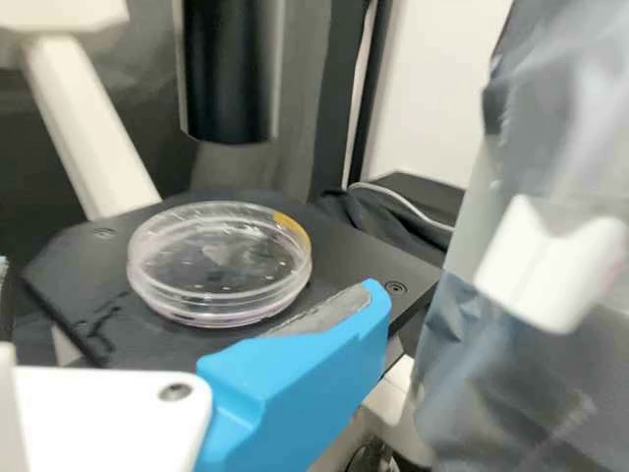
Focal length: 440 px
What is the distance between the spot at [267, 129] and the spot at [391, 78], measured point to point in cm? 72.6
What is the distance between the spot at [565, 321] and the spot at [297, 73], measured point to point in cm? 77.4
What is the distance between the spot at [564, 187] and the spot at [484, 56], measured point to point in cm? 75.3
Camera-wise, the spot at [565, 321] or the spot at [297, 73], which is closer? spot at [565, 321]
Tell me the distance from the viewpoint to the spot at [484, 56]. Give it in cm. 73.9
